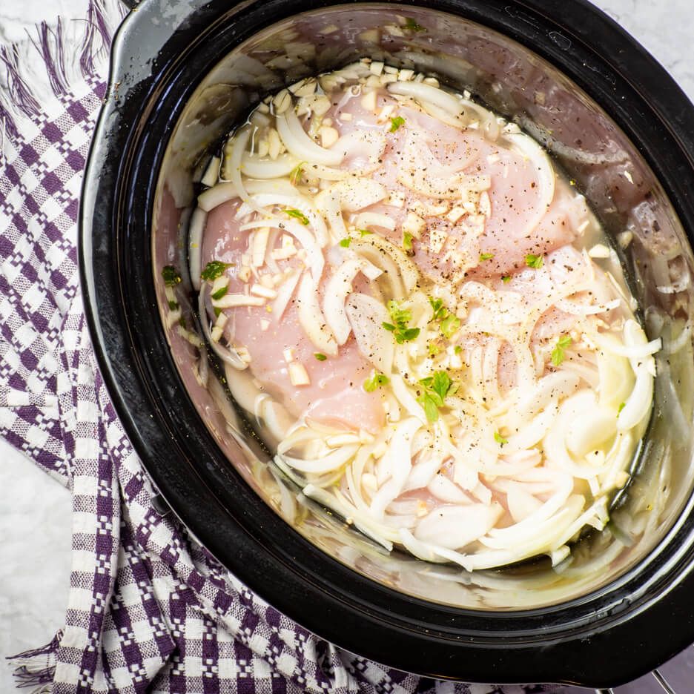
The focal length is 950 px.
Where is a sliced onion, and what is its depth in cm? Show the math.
Position in the image: (540, 177)
Endpoints: (529, 136), (537, 227)
Apparent size = sqrt((537 - 529)^2 + (227 - 136)^2) = 91 px
Actual size: about 4.5 cm
Depth = focal length * actual size / apparent size = 950 * 4.5 / 91 = 47.0 cm
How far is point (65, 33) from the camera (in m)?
0.51
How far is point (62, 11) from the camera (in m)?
0.51
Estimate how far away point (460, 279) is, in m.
0.46
